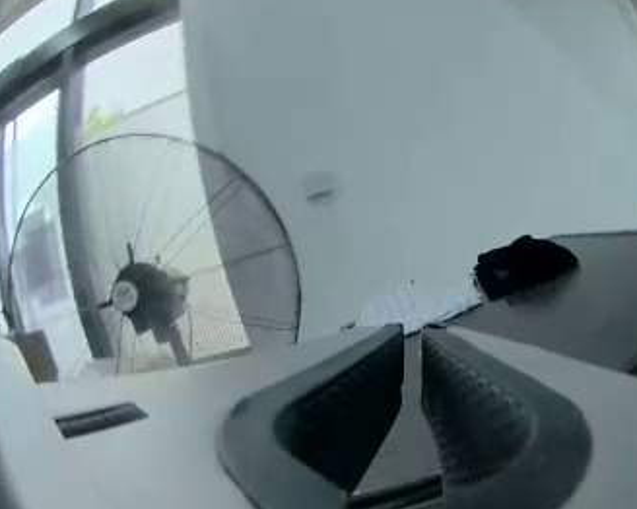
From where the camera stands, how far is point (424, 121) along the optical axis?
2.972 ft

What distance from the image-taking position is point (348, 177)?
956 millimetres

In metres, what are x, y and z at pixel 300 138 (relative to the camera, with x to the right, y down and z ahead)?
(-0.077, -0.385, 0.972)

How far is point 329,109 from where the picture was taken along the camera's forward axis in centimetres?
95.1

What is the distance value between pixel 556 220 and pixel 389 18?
1.058m

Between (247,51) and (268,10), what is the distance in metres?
0.208

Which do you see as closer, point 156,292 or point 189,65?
point 156,292

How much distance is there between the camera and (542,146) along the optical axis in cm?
84.5

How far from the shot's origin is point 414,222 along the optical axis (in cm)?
93.5

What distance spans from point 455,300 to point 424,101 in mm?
763

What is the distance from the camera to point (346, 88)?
3.075 feet

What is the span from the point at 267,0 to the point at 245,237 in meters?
0.980

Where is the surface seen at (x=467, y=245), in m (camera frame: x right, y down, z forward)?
(0.493, -0.012, 0.915)

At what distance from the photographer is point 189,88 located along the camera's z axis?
3.354ft

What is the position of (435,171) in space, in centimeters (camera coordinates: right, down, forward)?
(39.1, -27.3, 91.3)

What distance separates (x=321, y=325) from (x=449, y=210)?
570 millimetres

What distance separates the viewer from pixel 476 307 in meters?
0.460

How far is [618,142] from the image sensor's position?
2.566 ft

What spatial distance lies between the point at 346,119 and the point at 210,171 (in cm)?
48.6
